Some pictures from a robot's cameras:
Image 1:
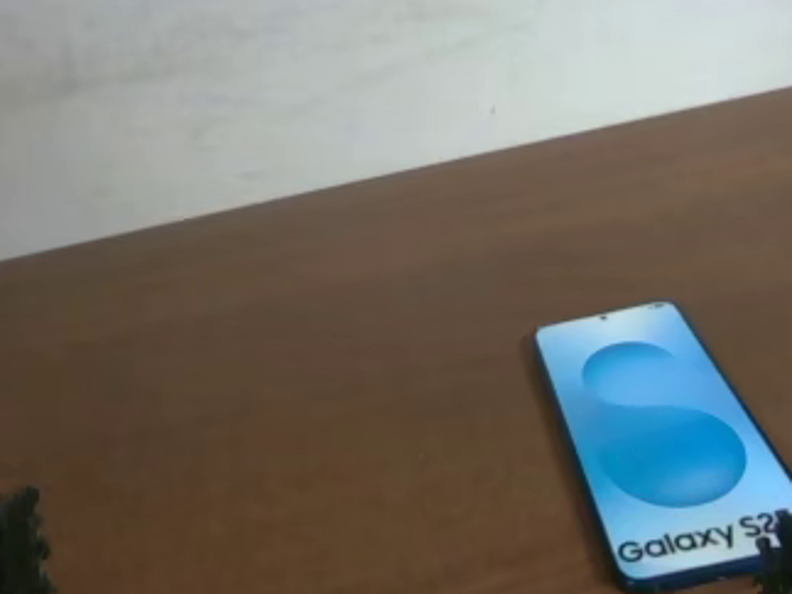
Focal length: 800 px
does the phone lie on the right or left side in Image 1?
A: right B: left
A
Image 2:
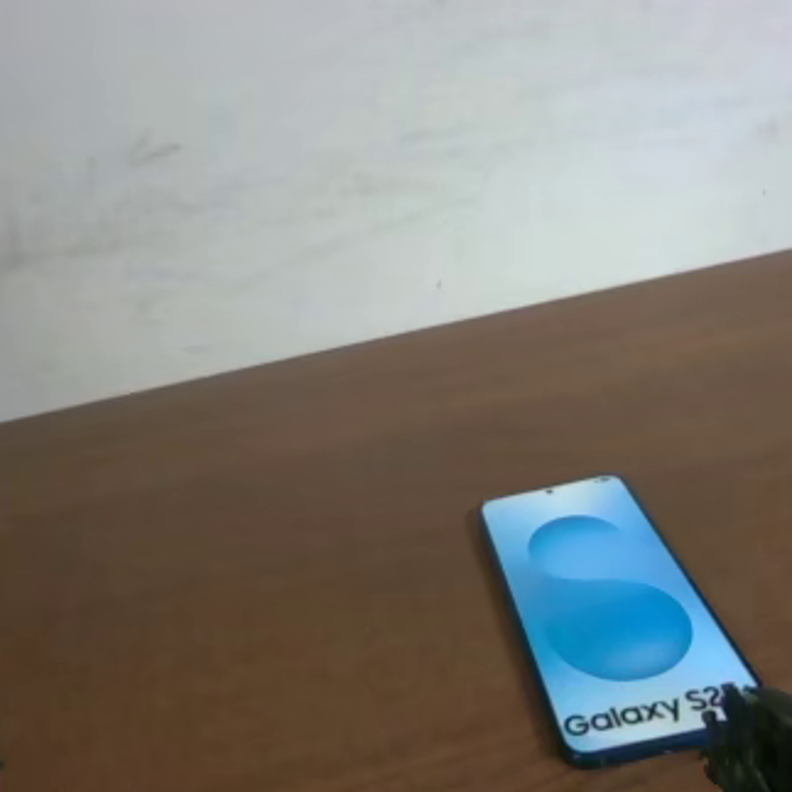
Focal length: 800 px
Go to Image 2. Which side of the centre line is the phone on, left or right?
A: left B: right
B
